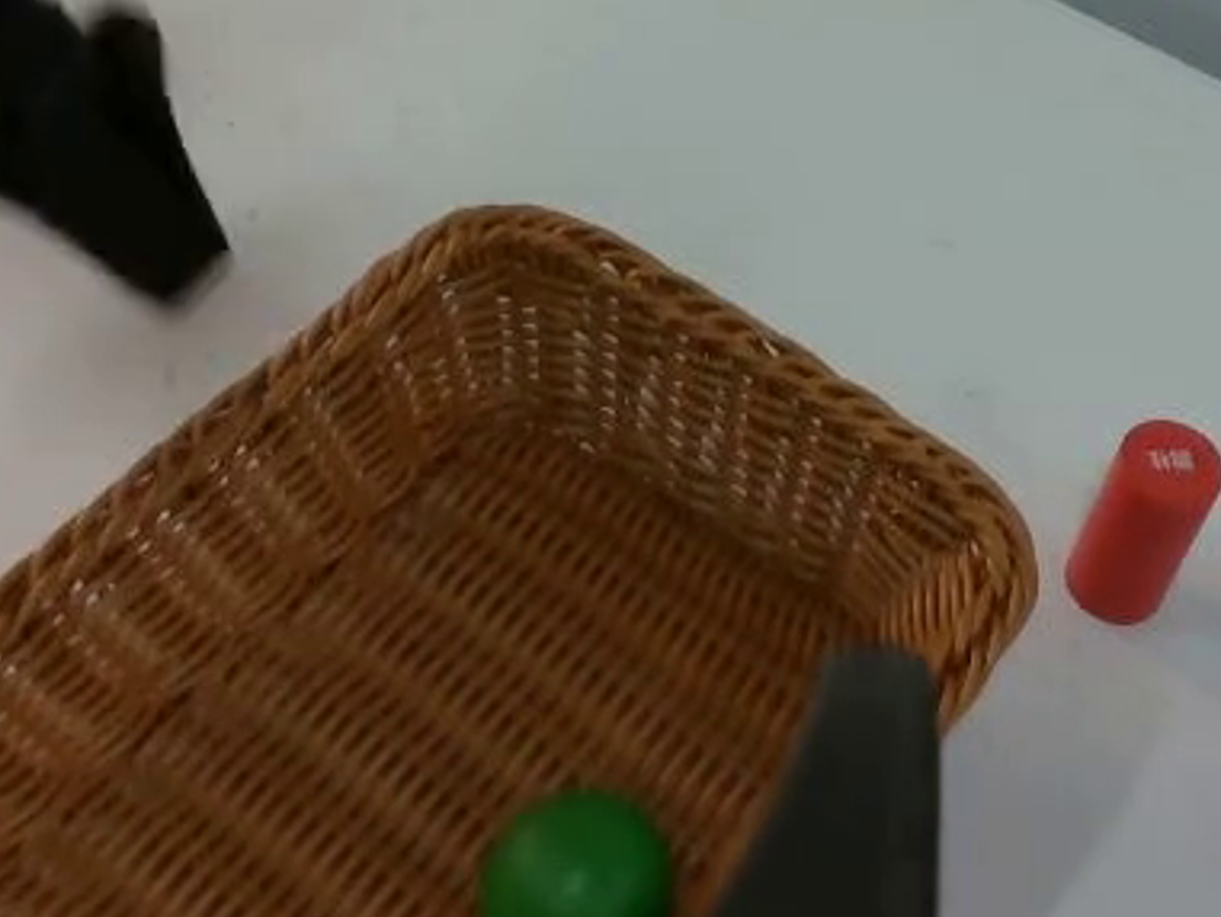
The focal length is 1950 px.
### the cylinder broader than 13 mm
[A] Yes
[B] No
[A]

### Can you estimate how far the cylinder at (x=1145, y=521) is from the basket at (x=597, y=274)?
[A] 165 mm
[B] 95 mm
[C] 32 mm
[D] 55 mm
[A]

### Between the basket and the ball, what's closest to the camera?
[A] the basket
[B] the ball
[B]

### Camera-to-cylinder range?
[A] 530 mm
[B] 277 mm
[A]

